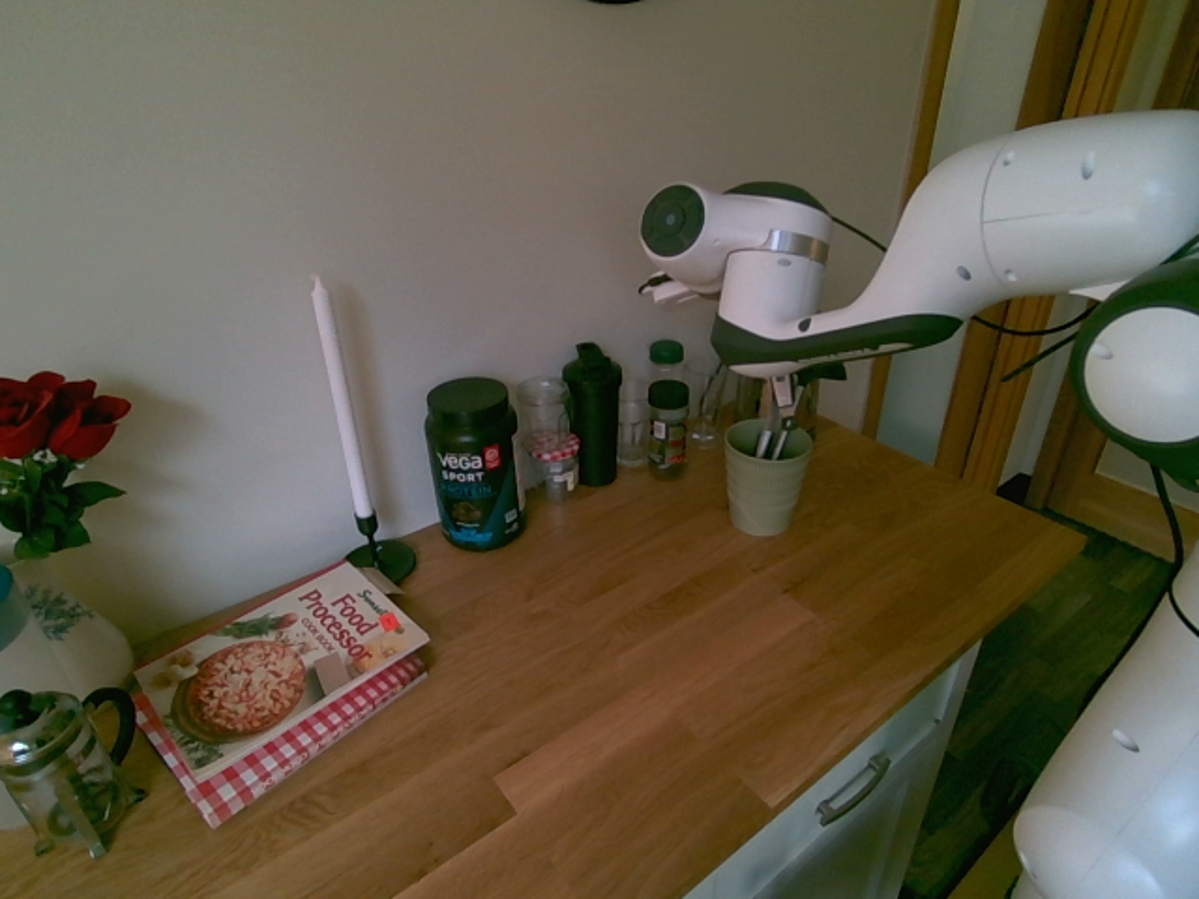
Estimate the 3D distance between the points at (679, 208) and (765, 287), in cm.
10.8
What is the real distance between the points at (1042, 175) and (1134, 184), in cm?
5.1
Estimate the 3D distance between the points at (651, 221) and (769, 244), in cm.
11.3
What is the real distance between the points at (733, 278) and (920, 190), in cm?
21.1
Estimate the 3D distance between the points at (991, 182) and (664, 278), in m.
0.434
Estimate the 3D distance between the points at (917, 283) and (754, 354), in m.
0.181
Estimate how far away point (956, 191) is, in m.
0.499
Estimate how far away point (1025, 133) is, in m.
0.479
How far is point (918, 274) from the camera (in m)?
0.535
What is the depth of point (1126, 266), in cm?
43.7
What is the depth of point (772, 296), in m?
0.693
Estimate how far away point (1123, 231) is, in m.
0.422
